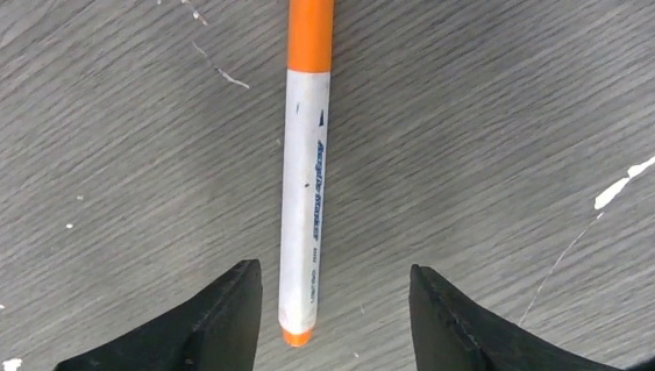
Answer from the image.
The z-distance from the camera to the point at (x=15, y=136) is 16.4 cm.
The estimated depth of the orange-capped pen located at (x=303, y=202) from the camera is 15.8 cm.
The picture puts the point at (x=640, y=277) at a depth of 17.1 cm.
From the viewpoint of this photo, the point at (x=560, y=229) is 16.7 cm away.
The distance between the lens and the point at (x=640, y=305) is 17.4 cm.
